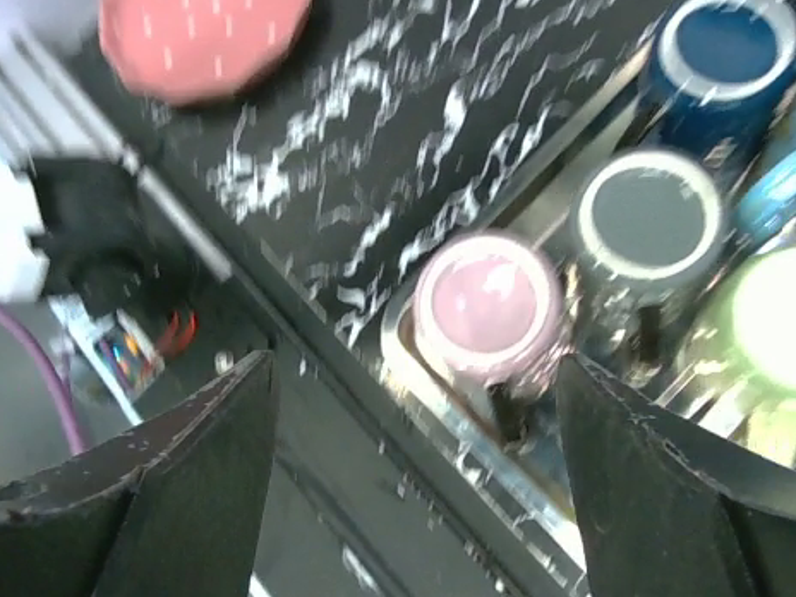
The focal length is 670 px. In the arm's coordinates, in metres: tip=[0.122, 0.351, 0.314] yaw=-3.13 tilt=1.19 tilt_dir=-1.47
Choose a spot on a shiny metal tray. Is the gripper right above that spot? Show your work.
Shiny metal tray: pixel (518, 481)
Going straight down, the gripper lands at: (533, 449)
Error right in the image ≈ -0.010 m
Error up in the image ≈ -0.019 m
Image right, in the arm's axes = (cos(yaw), sin(yaw)) = (cos(-3.13), sin(-3.13)) = (-1.000, -0.012)
Image up, in the arm's axes = (-sin(yaw), cos(yaw)) = (0.012, -1.000)
Move = error right × image right + error up × image up = -0.010 × (-1.000, -0.012) + (-0.019) × (0.012, -1.000) = (0.010, 0.019) m
Target = tip + move = (0.122, 0.351) + (0.010, 0.019) = (0.132, 0.370) m
Distance to move = √(0.010² + 0.019²) = 0.021 m
Lined up (within 0.02 m)? 0.021 ≥ 0.02, so no
